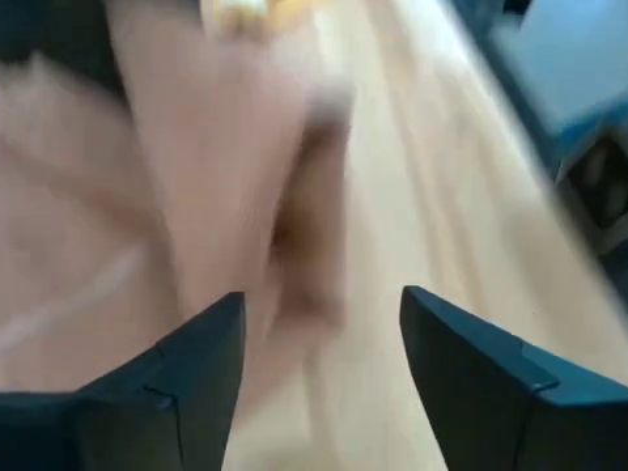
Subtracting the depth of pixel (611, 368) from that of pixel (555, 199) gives 4 centimetres.
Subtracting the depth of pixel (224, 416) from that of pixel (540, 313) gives 11 centimetres.
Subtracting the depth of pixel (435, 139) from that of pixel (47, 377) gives -8 centimetres.
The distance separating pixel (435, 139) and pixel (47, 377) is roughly 23 centimetres.
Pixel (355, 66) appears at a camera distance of 28 centimetres.
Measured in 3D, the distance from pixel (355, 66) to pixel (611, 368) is 22 centimetres.
